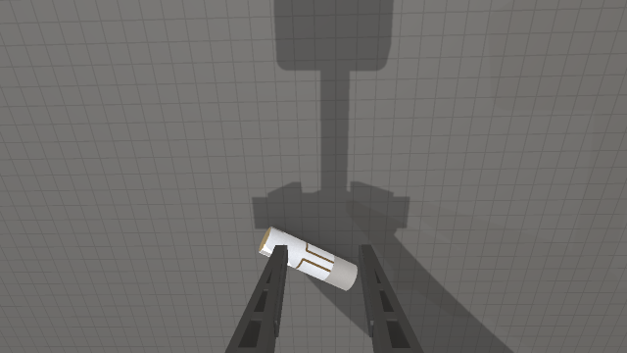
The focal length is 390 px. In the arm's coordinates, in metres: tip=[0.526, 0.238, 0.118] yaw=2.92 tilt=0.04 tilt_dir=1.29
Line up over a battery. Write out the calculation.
Battery: at (311, 259)
Going straight down, the gripper lands at: (322, 165)
Offset right in the image ~ -0.008 m
Offset up in the image ~ -0.059 m
Image right, in the arm's axes = (cos(yaw), sin(yaw)) = (cos(2.92), sin(2.92)) = (-0.976, 0.220)
Image up, in the arm's axes = (-sin(yaw), cos(yaw)) = (-0.220, -0.976)
Move = offset right * image right + offset up * image up = -0.008 * (-0.976, 0.220) + (-0.059) * (-0.220, -0.976) = (0.021, 0.056) m
New position = tip + move = (0.526, 0.238) + (0.021, 0.056) = (0.547, 0.294) m
Length of the move = sqrt(0.021**2 + 0.056**2) = 0.060 m
Lined up before moving (within 0.02 m)? 0.060 >= 0.02, so no
